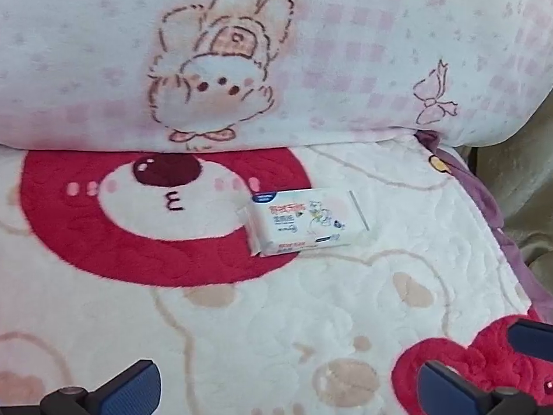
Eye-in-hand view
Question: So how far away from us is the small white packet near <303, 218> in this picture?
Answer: It's roughly 31.6 centimetres from the lens.

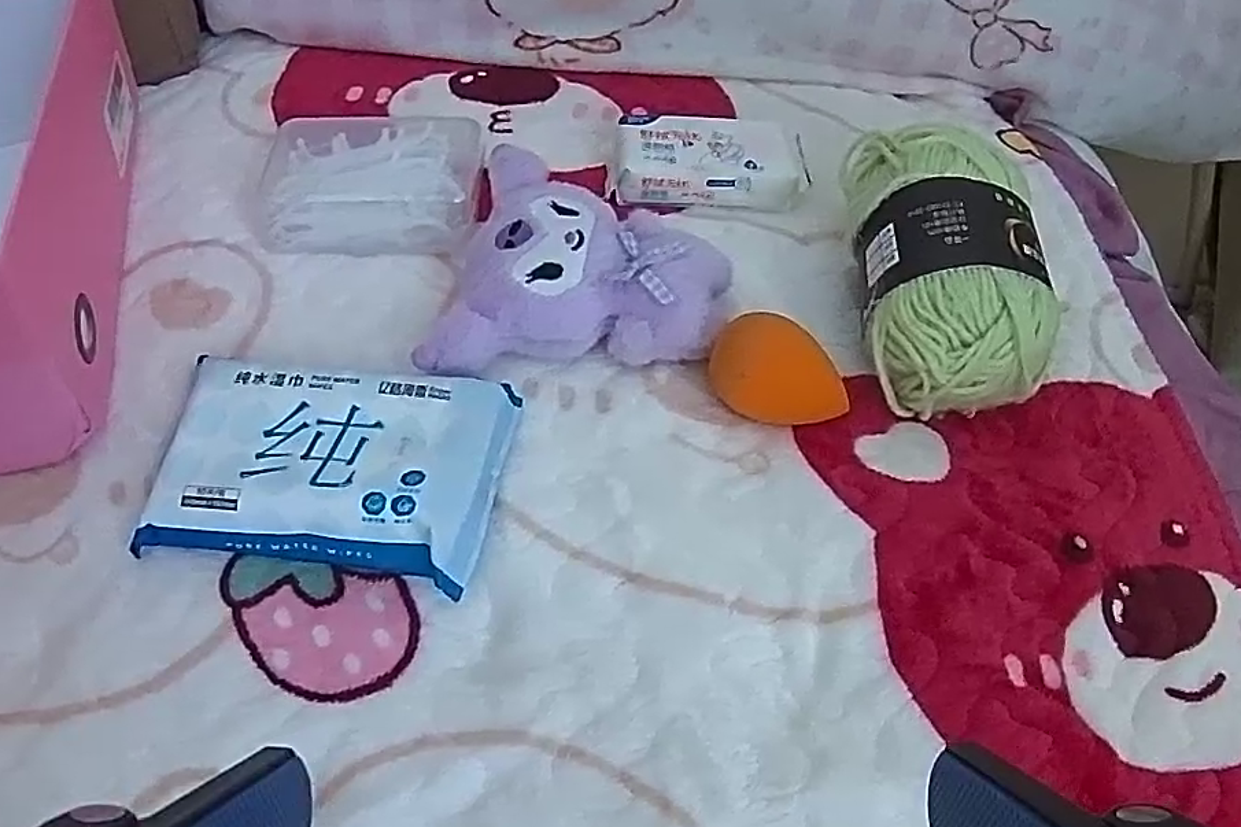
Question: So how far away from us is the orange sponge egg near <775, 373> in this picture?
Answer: It's roughly 36.7 centimetres from the lens.

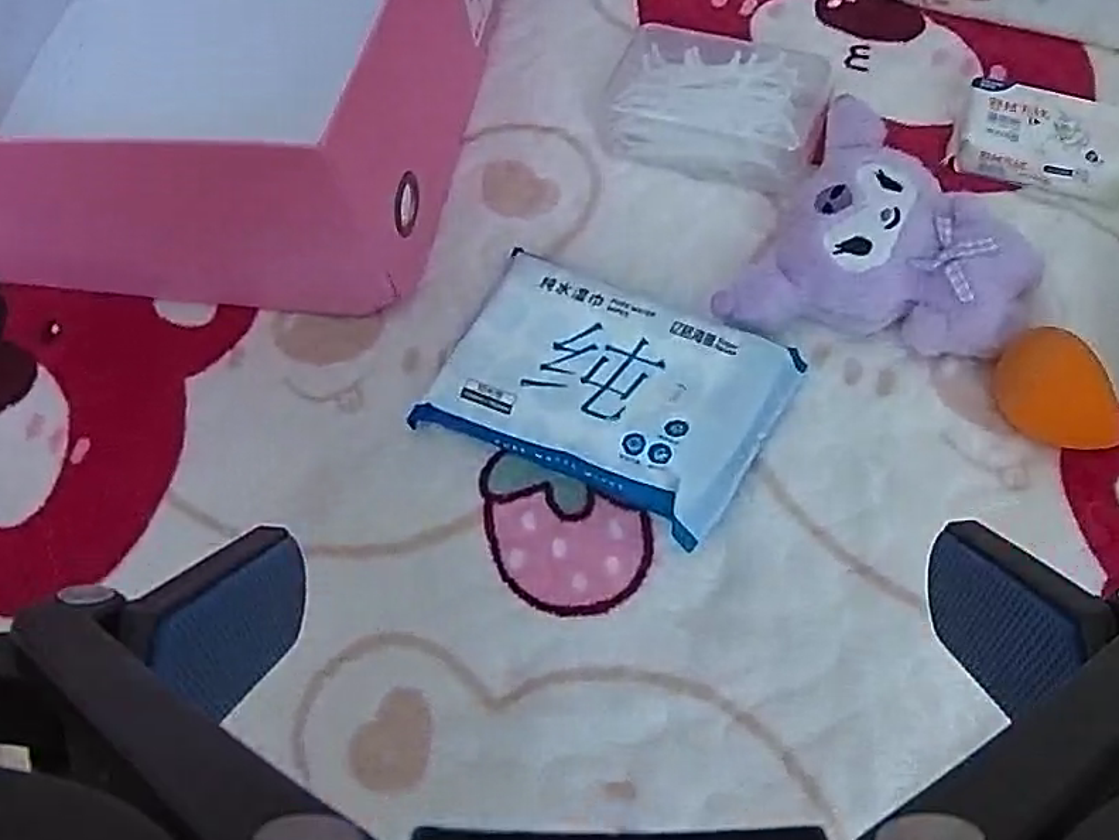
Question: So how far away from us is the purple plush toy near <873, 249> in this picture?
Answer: It's roughly 38.0 centimetres from the lens.

